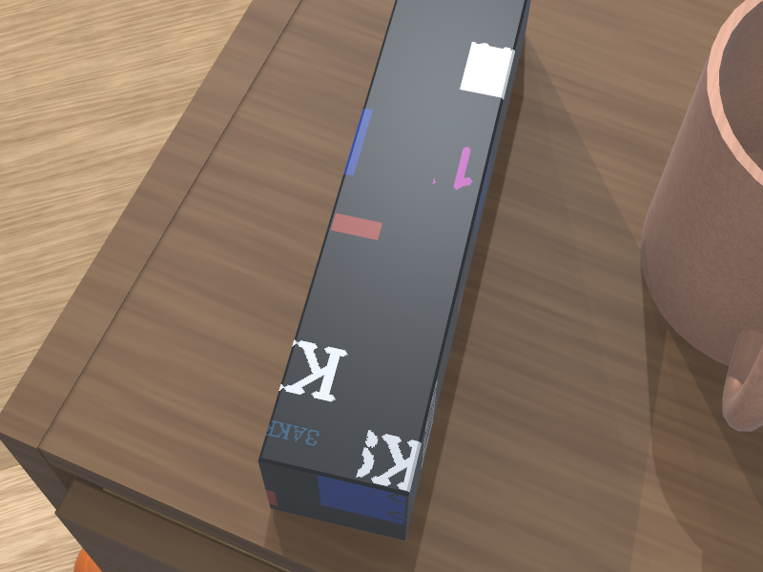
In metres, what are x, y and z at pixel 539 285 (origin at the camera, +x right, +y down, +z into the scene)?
(0.049, 0.000, 0.386)

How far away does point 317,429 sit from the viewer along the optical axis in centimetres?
31.9

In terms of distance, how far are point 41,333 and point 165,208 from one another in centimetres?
163.3

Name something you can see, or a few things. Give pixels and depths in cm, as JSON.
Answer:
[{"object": "box", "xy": [394, 268], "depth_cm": 34.0}]

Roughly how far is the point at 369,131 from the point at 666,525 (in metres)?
0.139

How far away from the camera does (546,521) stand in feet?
1.158

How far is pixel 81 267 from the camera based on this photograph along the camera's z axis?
2011 mm

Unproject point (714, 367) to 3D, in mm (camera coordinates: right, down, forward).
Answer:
(99, 24, 374)

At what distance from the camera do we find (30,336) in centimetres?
195.8

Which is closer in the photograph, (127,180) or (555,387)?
(555,387)

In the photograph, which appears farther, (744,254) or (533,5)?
(533,5)

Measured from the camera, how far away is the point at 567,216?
397mm

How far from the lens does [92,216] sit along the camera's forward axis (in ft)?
6.735

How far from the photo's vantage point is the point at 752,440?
36.4cm

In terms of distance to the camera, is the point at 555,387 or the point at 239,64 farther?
the point at 239,64

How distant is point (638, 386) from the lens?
37.1 centimetres

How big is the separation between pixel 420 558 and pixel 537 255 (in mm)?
102

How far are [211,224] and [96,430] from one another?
0.244 feet
